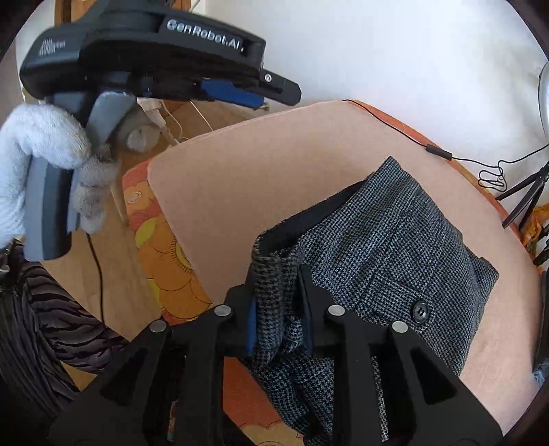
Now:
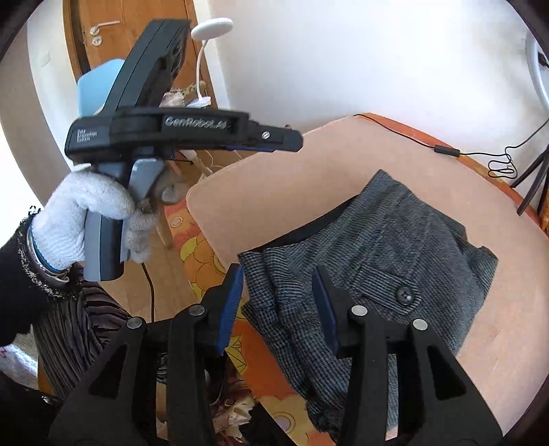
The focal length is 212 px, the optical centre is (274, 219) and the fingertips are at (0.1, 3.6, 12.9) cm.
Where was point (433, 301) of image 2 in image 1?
[446, 318]
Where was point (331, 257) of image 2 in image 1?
[338, 261]
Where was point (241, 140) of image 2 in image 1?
[253, 66]
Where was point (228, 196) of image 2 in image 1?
[198, 170]
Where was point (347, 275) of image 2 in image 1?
[356, 287]
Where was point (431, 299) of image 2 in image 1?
[445, 316]
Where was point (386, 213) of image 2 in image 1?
[402, 209]
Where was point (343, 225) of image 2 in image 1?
[350, 218]
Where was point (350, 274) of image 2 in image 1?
[361, 286]
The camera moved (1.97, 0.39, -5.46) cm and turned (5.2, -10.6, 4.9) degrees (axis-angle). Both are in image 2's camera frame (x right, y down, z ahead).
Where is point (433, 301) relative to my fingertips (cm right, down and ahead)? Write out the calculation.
In image 1: (446, 318)
Lens distortion: too large to triangulate
Depth by eye ≈ 14.6 cm
Right of the camera ≈ 14.8 cm
Down from the camera ≈ 7.7 cm
From the fingertips = (right, down, depth) - fingertips = (14.8, 7.7, 14.6) - (0.1, 3.6, 12.9) = (14.7, 4.1, 1.7) cm
Is that point where the fingertips would close? no
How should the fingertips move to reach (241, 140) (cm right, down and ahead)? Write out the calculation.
In image 1: (253, 66)
Lens distortion: noticeable, but triangulation still works here
Without the rotation = (253, 66) rotated by (-5.2, 10.6, -4.9) degrees = (281, 95)
Disparity in y = 95 - 140 = -45 px
Pixels from centre = 95 - 219 = -124 px
Depth = (focal length · move down - pixels from centre · move ahead) / disparity = (212 · 0.39 - (-124) · (-5.46)) / (-45) = (82.68 - 677.04) / (-45) = -594.36 / (-45) = 13.2 cm
Right of the camera ≈ -2.2 cm
Down from the camera ≈ -5.2 cm
From the fingertips = (right, down, depth) - fingertips = (-2.2, -5.2, 13.2) - (0.1, 3.6, 12.9) = (-2.3, -8.8, 0.3) cm
Is that point where the fingertips would close? no
